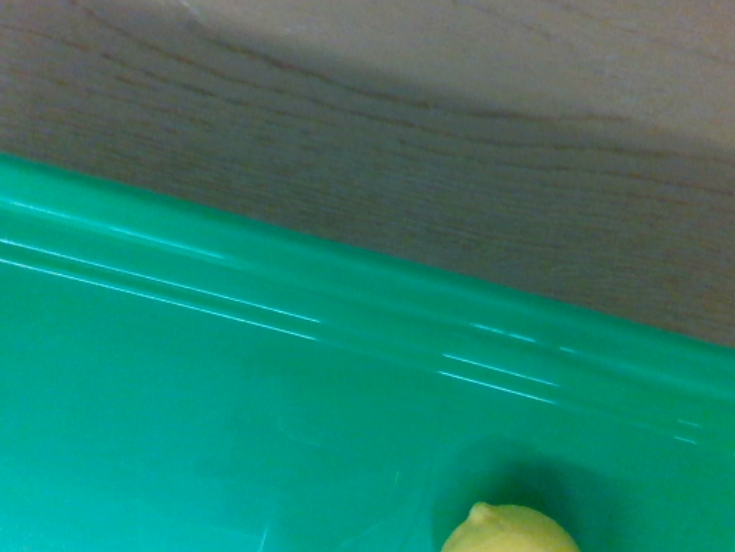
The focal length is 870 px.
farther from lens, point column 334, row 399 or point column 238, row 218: point column 334, row 399
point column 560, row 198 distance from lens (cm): 33
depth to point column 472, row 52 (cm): 33
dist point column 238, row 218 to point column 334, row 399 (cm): 14
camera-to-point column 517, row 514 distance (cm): 30
